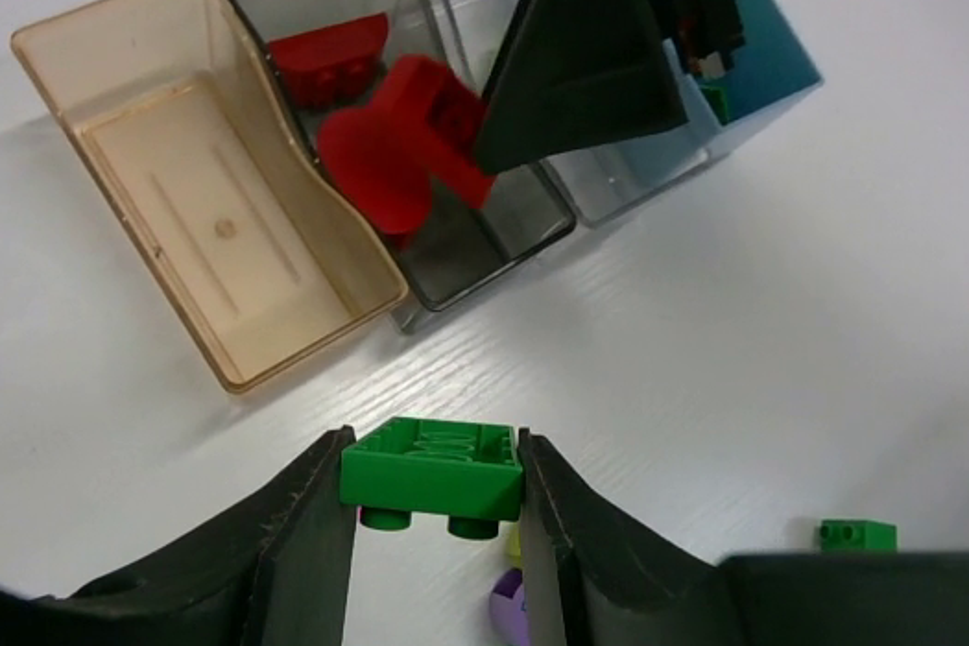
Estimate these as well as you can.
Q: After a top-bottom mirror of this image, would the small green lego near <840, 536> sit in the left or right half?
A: Right.
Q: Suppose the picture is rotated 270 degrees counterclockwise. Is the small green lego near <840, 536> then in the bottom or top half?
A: Bottom.
